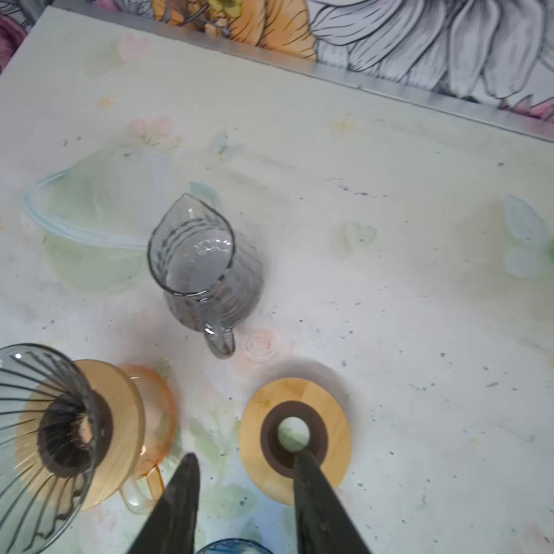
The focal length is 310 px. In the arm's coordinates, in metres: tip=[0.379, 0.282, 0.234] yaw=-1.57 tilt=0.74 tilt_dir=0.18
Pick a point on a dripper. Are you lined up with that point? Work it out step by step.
Dripper: at (4, 442)
Spot straight below the gripper: (279, 410)
Offset right in the image: about -0.187 m
Offset up in the image: about -0.013 m
Image right, in the arm's axes = (cos(yaw), sin(yaw)) = (cos(-1.57), sin(-1.57)) = (0.001, -1.000)
Image up, in the arm's axes = (-sin(yaw), cos(yaw)) = (1.000, 0.001)
Move = offset right * image right + offset up * image up = -0.187 * (0.001, -1.000) + (-0.013) * (1.000, 0.001) = (-0.013, 0.187) m
Goal = tip + move = (0.379, 0.282) + (-0.013, 0.187) = (0.366, 0.469) m
Distance to move = sqrt((-0.013)^2 + 0.187^2) = 0.187 m
Lined up (within 0.02 m)? 0.187 >= 0.02, so no
